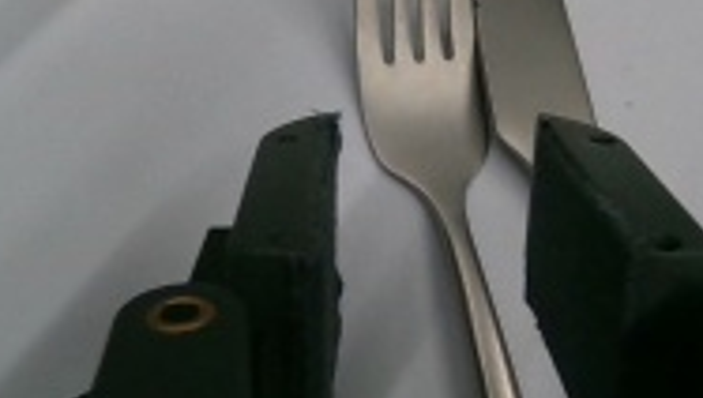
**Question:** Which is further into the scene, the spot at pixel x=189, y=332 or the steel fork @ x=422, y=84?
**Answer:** steel fork @ x=422, y=84

